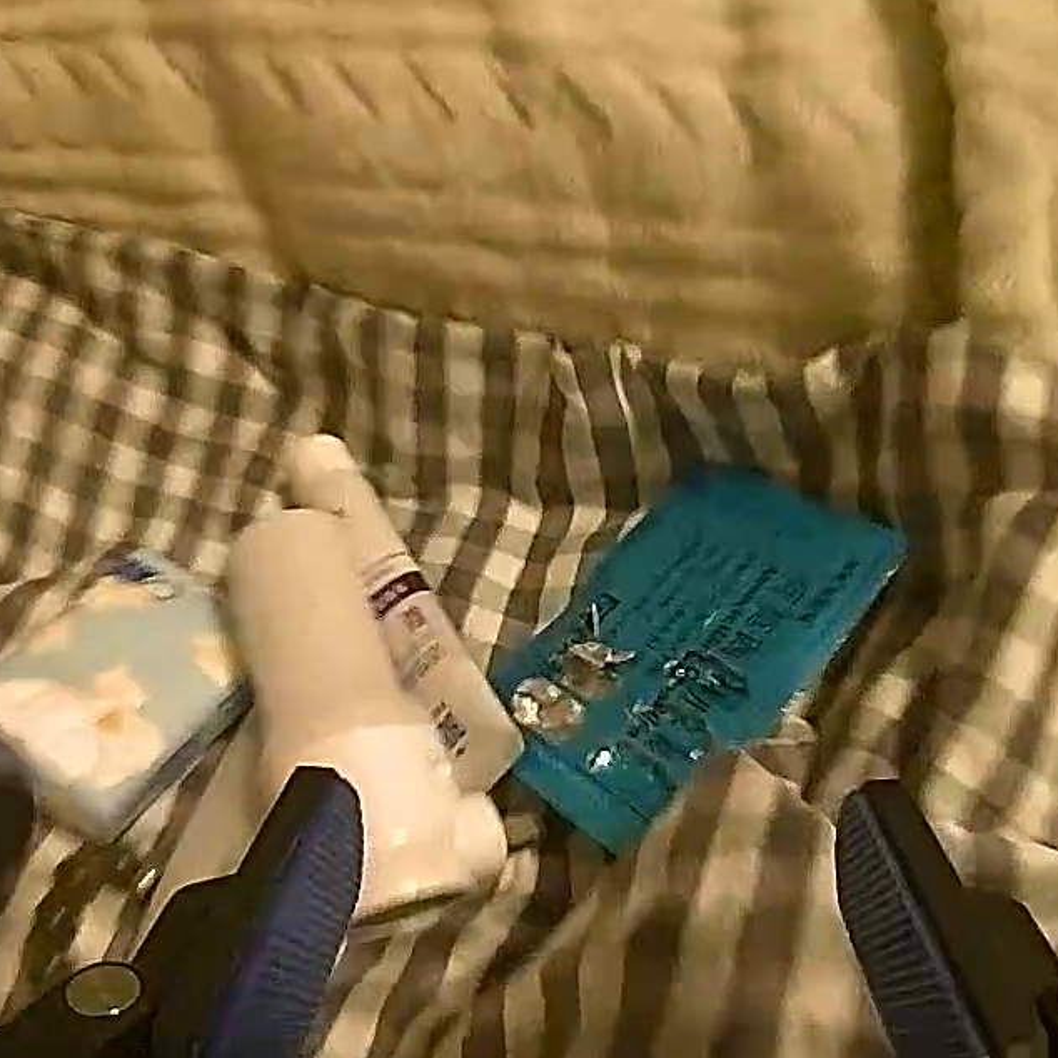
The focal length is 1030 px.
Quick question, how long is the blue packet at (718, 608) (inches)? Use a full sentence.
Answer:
The real-world length of the blue packet at (718, 608) comes to approximately 3.6 inches.
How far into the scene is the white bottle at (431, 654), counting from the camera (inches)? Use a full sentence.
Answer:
In camera coordinates, the white bottle at (431, 654) has a depth of 9.2 inches.
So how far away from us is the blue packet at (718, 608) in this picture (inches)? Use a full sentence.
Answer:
The range from the camera to the blue packet at (718, 608) is 8.9 inches.
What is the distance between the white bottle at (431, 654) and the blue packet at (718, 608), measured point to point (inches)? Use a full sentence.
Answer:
A straight line from the white bottle at (431, 654) to the blue packet at (718, 608) would be 2.6 inches long.
